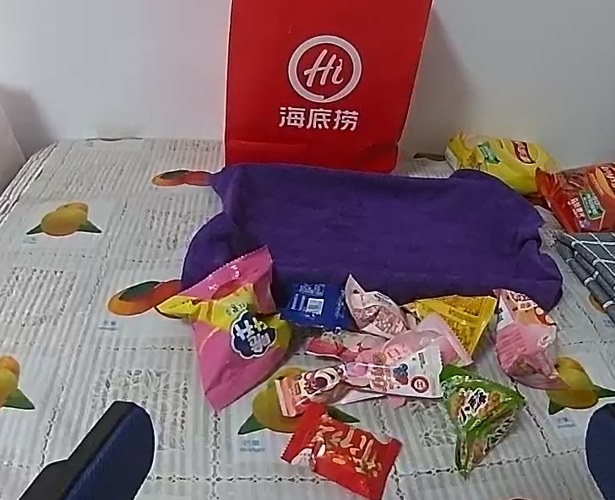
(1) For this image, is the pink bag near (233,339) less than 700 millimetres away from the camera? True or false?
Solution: true
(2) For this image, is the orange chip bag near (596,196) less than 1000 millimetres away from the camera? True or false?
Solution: true
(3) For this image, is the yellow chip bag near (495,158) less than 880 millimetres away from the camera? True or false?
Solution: true
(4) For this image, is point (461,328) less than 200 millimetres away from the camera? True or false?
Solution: false
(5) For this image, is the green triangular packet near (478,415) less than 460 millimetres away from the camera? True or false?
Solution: true
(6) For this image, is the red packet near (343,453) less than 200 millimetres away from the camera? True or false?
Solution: false
